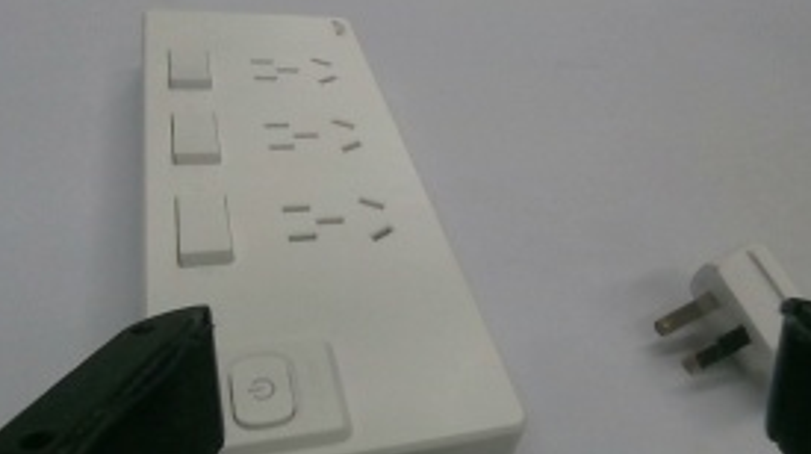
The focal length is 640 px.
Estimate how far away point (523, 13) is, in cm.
38.6
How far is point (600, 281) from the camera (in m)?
0.227
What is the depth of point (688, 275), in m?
0.239
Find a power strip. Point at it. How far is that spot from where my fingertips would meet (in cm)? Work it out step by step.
Where the fingertips would meet: pixel (486, 331), depth ≈ 11.2 cm
Power strip: pixel (305, 257), depth ≈ 17.6 cm
Ahead = object depth - fingertip depth = 17.6 - 11.2 = 6.4 cm
Right of the fingertips ≈ -4.4 cm
Down from the fingertips ≈ -1.7 cm
Distance = √(ahead² + right² + down²) = √(6.4² + (-4.4)² + (-1.7)²) = 8.0 cm
